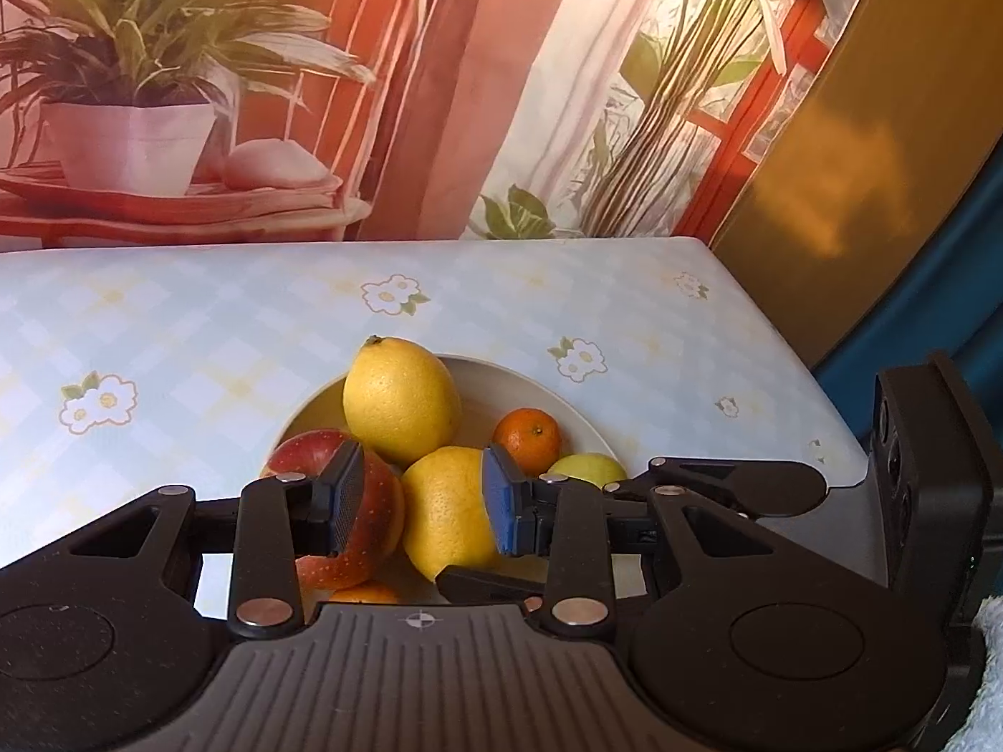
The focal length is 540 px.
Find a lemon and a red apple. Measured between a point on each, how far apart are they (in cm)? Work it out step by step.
Lemon: at (402, 400), depth ≈ 23.9 cm
Red apple: at (374, 536), depth ≈ 19.2 cm
Gap in the image plane ≈ 4.7 cm
Depth gap = 23.9 - 19.2 = 4.7 cm
Straight-line distance = sqrt(gap in the image plane^2 + depth gap^2) = sqrt(4.7^2 + 4.7^2) = 6.6 cm
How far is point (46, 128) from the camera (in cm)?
31.6
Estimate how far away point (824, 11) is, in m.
0.399
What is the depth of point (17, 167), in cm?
33.1
